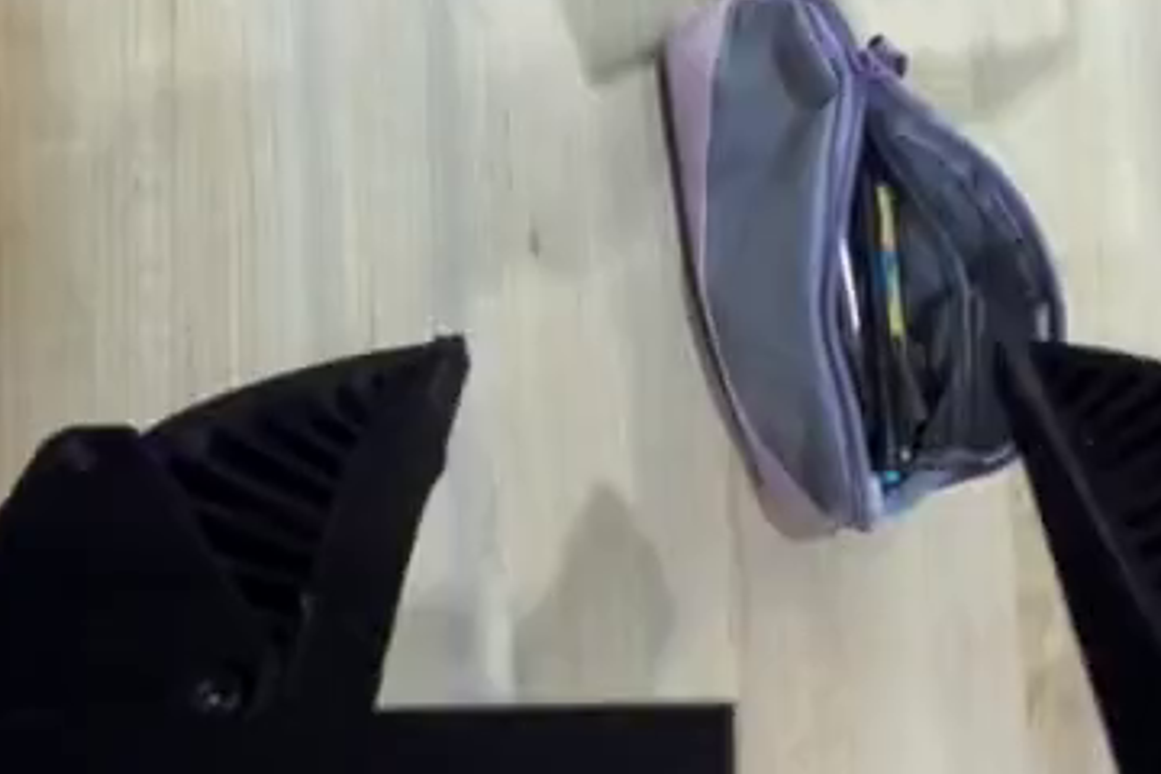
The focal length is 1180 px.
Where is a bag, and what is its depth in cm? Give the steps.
Position in the image: (794, 133)
Edge pixels: (694, 305), (998, 170)
Size in pixels = √((998 - 694)² + (305 - 170)²) = 333 px
Real size ≈ 13.1 cm
Depth = focal length · real size / size in pixels = 1180 · 13.1 / 333 = 46.4 cm
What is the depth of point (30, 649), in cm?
11.1
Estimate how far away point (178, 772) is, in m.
0.096
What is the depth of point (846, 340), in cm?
42.4
